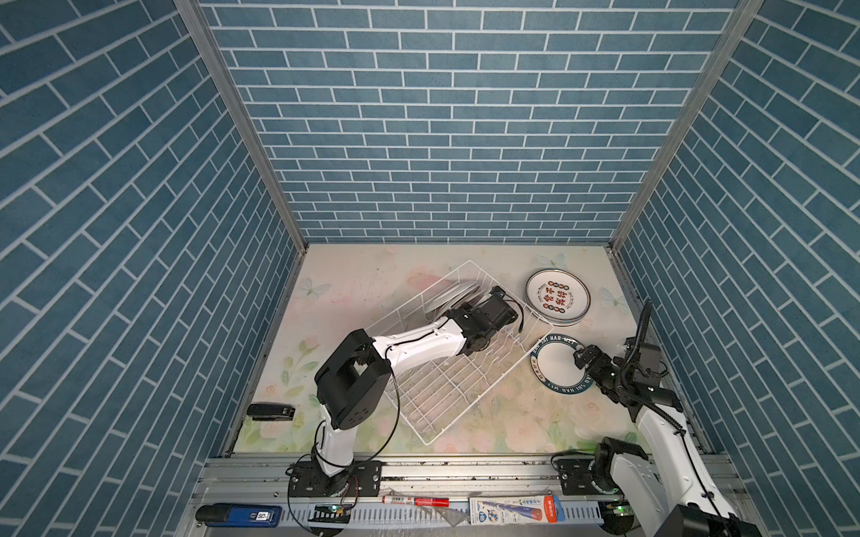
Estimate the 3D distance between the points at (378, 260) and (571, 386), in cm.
75.2
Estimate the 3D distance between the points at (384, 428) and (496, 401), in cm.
29.4
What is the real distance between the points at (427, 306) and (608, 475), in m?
0.588
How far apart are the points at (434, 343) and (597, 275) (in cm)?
81.1
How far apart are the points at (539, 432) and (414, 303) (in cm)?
46.3
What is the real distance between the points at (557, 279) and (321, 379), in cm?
80.7
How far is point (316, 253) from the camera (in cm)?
121.7
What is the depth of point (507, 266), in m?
1.171
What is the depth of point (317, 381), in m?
0.514
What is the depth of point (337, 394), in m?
0.489
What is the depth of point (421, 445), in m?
0.800
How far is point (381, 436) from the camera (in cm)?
81.4
